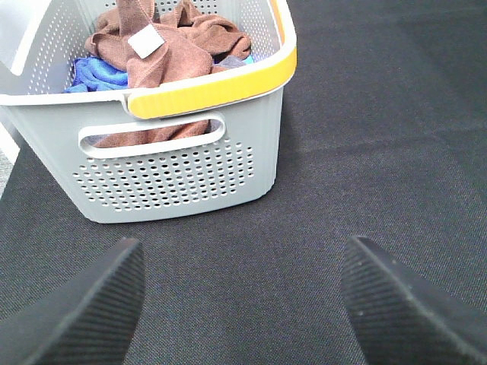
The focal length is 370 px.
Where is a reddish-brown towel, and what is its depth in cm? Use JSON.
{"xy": [157, 46], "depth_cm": 45.0}
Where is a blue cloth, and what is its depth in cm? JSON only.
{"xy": [94, 74], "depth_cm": 48.0}
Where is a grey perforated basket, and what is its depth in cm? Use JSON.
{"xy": [175, 170], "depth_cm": 35.9}
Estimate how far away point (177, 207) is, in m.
0.41
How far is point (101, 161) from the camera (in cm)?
33.7
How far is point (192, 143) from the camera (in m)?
0.33
